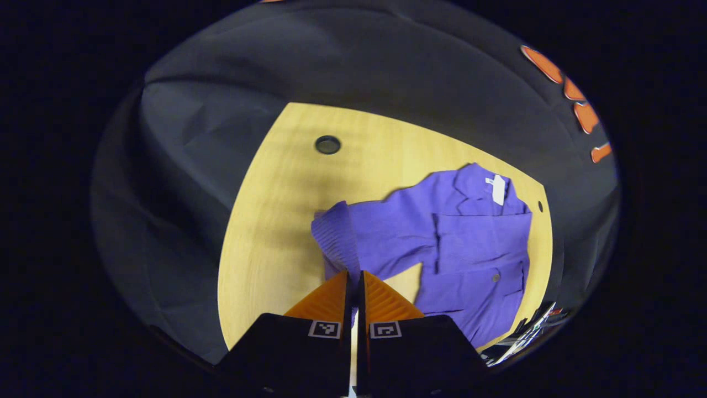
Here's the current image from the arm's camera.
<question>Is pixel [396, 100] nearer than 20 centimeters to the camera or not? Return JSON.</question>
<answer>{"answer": false}</answer>
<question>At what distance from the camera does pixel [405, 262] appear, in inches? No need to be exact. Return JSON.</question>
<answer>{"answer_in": 12}</answer>
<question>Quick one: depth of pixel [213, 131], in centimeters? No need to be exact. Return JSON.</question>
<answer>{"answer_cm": 37}</answer>
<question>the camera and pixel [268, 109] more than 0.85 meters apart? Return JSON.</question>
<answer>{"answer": false}</answer>
